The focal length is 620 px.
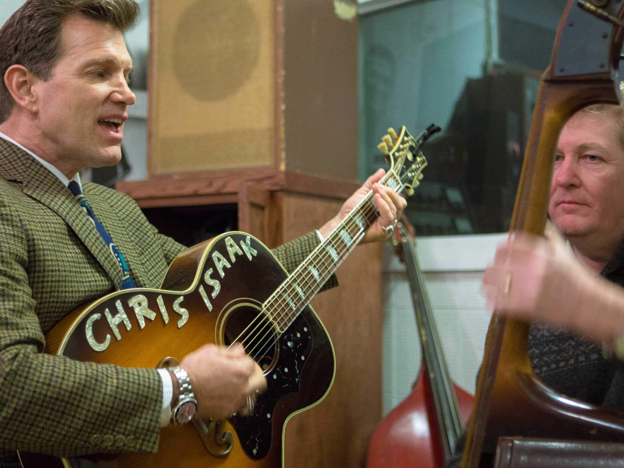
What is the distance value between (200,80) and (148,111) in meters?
0.21

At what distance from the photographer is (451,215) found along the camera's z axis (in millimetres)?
2262

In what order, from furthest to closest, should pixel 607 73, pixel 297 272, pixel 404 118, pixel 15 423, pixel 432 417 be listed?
pixel 404 118
pixel 432 417
pixel 297 272
pixel 15 423
pixel 607 73

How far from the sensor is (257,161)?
178 centimetres

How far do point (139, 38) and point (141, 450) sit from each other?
2.13m

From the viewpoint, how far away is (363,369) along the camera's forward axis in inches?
80.8

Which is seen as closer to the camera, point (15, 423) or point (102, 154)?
point (15, 423)

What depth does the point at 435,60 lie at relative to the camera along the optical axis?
2376mm

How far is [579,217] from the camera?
1123mm

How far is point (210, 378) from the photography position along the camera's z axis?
3.36ft

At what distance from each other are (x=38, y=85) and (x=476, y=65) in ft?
5.20

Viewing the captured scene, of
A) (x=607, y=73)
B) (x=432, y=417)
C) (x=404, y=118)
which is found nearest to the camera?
(x=607, y=73)

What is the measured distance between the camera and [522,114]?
2.16 metres

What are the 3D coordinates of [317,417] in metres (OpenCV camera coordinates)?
(0.02, 0.53, 1.79)

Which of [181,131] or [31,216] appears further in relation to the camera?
[181,131]

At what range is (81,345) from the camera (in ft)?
3.25

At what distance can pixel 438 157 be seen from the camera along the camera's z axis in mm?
2312

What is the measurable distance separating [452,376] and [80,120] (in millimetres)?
1529

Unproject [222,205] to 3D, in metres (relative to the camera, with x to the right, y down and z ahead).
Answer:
(-0.28, -0.09, 1.88)

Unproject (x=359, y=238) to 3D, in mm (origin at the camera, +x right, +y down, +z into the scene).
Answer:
(120, 11, 1545)

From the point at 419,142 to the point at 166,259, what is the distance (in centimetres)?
74

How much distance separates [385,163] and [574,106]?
69.8 inches

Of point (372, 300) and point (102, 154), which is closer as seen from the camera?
point (102, 154)
